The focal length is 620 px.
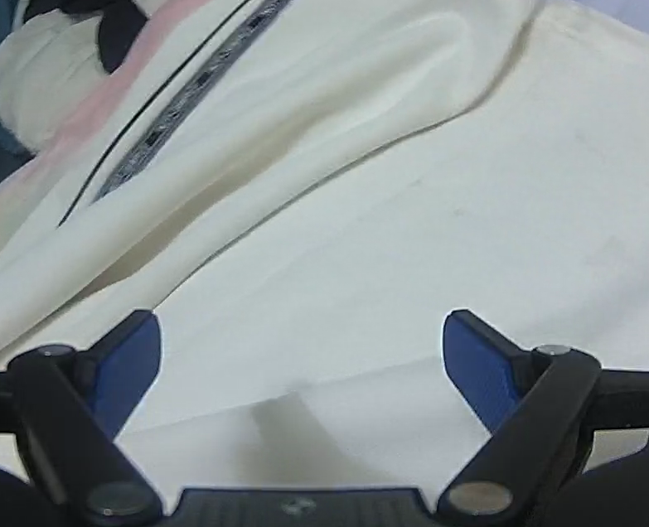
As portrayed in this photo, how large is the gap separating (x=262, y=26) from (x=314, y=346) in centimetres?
24.8

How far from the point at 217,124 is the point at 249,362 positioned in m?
0.20

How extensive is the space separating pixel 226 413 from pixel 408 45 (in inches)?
8.84

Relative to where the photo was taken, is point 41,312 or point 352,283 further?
point 41,312

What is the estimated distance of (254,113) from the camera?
0.36 metres

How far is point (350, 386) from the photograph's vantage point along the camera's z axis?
24.4 centimetres

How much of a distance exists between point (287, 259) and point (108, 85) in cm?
38.9

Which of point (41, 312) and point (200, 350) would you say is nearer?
point (200, 350)

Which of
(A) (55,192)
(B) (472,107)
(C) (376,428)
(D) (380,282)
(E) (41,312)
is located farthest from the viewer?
(A) (55,192)

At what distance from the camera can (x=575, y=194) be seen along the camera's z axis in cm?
26.0

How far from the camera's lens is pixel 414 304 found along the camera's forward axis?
260 millimetres

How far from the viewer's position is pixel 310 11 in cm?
39.8

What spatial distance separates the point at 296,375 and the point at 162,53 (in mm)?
300

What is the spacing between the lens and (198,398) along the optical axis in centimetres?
26.4

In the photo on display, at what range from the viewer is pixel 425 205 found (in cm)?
29.4

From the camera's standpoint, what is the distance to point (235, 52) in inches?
16.12

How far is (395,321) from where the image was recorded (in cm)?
25.9

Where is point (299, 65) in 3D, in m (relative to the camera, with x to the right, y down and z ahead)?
(-0.016, -0.128, 0.386)

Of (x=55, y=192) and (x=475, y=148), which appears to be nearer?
(x=475, y=148)

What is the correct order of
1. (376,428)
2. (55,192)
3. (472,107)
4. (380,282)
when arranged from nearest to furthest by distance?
(376,428) < (380,282) < (472,107) < (55,192)

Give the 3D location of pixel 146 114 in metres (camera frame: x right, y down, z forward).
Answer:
(-0.130, -0.107, 0.427)

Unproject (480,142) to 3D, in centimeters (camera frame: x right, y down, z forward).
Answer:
(8.0, -6.0, 30.3)

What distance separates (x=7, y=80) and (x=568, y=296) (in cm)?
119.7
